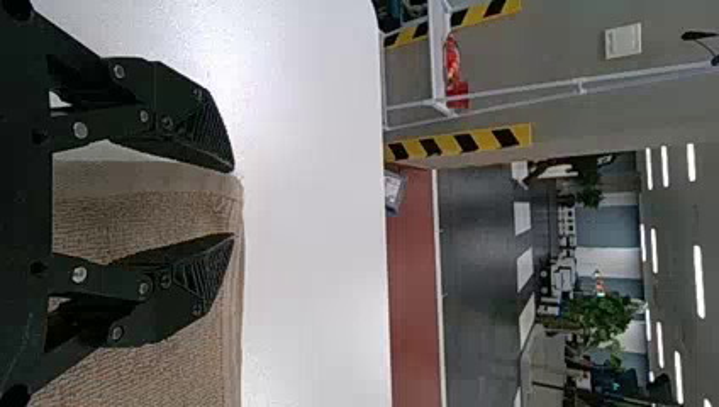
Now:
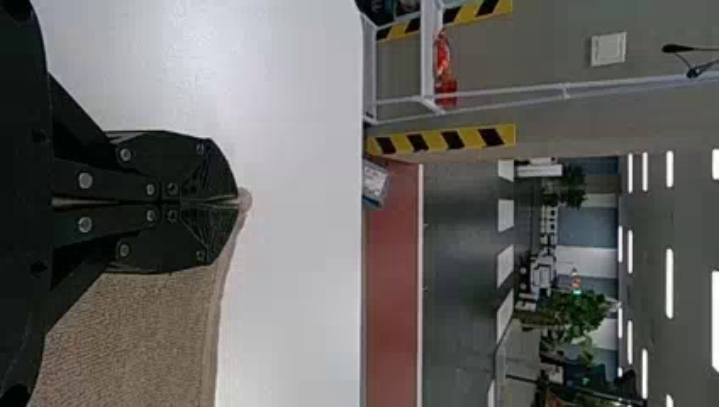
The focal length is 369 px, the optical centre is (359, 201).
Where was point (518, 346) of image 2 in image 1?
[542, 352]
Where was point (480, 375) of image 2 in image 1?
[505, 383]
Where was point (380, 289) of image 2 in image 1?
[399, 297]
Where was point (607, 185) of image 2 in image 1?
[625, 183]
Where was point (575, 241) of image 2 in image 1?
[595, 242]
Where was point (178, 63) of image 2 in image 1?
[193, 55]
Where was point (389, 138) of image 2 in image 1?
[401, 143]
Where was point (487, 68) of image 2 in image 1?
[498, 68]
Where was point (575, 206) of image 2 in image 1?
[593, 205]
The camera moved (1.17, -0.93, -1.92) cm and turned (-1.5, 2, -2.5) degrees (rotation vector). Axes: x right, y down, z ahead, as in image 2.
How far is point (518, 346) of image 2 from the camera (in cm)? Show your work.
In image 1: (542, 352)
Lens distortion: small
Without the rotation = (542, 352) rotated by (1.5, -2, 2.5) degrees = (518, 346)
Shift in x = 518 - 518 = 0 px, too small to triangulate
Estimated depth ≈ 742.3 cm
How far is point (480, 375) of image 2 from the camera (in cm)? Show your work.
In image 1: (505, 383)
Lens distortion: small
Without the rotation = (505, 383) rotated by (1.5, -2, 2.5) degrees = (481, 375)
Shift in x = 481 - 480 = 1 px, too small to triangulate
Estimated depth ≈ 501.4 cm
